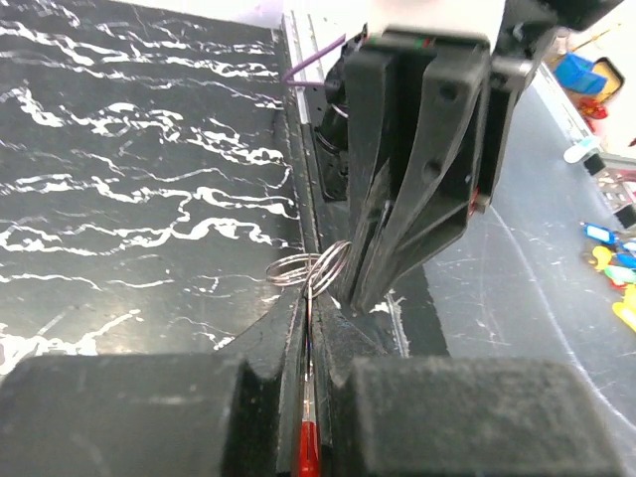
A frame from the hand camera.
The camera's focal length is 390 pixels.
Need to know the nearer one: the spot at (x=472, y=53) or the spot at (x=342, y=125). It looks like the spot at (x=472, y=53) is nearer.
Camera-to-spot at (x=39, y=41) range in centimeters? Roughly 45.7 cm.
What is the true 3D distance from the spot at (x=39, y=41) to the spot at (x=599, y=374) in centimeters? Roughly 75.9 cm.
